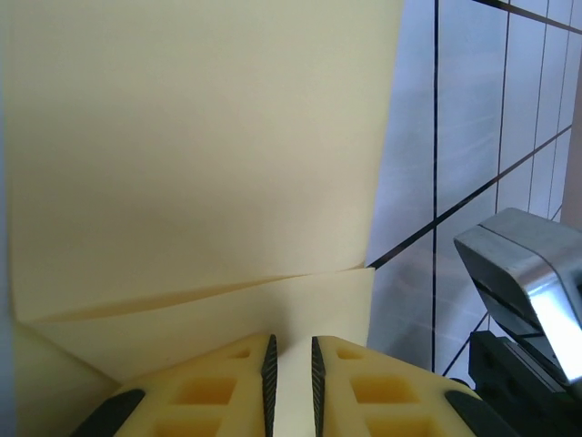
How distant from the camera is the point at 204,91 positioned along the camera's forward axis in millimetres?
75

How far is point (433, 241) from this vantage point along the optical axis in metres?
0.172

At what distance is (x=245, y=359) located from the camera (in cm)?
7.6

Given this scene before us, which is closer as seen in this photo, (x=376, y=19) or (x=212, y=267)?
(x=212, y=267)

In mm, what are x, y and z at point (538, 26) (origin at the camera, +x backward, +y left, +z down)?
(-258, -180, -140)

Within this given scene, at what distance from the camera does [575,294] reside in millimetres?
90

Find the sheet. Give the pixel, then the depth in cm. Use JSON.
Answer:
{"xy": [199, 163], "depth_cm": 7.6}

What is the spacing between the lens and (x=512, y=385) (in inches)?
5.35

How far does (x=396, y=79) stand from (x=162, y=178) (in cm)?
9.5

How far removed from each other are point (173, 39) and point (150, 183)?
1.10 inches

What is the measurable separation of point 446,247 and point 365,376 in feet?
0.440

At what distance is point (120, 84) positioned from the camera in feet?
0.206

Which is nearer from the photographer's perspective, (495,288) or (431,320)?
(495,288)

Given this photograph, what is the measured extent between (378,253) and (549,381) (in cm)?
7.8

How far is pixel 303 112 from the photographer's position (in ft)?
0.317

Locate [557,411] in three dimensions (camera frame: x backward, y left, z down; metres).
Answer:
(-0.120, -0.090, 0.064)

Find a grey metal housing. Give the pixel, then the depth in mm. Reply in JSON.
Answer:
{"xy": [526, 266], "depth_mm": 95}

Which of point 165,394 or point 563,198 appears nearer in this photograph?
point 165,394

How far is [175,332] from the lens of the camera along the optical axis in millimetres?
76
